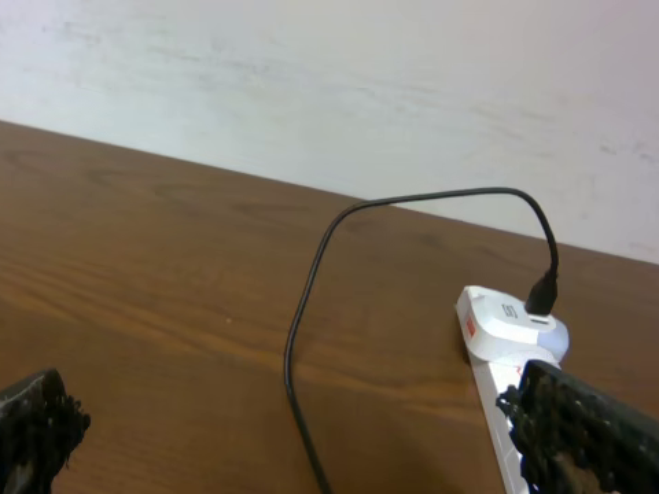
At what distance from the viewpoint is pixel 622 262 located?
0.595 m

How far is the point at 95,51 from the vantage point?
1.822 ft

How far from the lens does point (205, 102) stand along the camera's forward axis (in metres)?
0.579

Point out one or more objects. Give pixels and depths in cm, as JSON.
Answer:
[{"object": "pale wall", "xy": [398, 83], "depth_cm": 55.1}, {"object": "charger", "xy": [512, 323], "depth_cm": 33.9}]

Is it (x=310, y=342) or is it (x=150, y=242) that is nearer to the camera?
(x=310, y=342)

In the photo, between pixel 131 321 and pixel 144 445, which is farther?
pixel 131 321

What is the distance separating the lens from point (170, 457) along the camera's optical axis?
0.805 ft

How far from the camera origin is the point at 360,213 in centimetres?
57.4

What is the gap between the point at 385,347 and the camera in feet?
1.203

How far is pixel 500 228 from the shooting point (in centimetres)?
63.1

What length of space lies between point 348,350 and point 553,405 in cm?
27.6

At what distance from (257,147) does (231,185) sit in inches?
2.73

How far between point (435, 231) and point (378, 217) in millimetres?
73

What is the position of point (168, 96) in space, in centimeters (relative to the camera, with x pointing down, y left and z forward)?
(-20.3, 21.7, 57.8)

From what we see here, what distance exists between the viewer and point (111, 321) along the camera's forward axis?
32.4 centimetres

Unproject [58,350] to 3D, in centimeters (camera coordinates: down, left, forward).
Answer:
(7.2, 18.8, 29.1)

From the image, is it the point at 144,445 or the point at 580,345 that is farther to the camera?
the point at 580,345

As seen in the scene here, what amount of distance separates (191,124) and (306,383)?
42.2 cm
